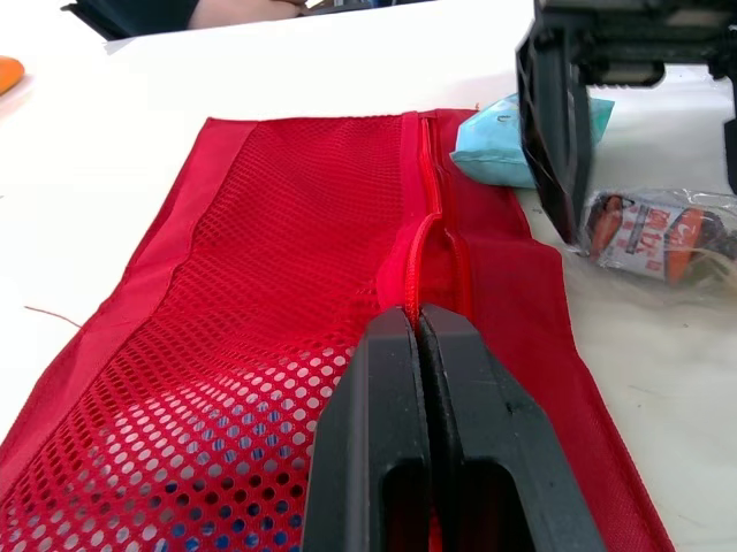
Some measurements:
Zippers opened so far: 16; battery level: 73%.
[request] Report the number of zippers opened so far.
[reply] So far, 16 zippers have been opened.
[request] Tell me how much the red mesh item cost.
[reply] I can't tell its price from the photo.
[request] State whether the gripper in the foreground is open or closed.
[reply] Closed, on the red pull.
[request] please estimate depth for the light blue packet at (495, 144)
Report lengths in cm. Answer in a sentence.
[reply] It's 19.6 centimetres away.
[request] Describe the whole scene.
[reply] A red mesh item with a zipper lies on a white surface, and dark gripper fingers are at its red zipper pull. To the right are a light blue packet and a clear plastic package with orange and dark contents. Part of an orange object shows at the left edge.
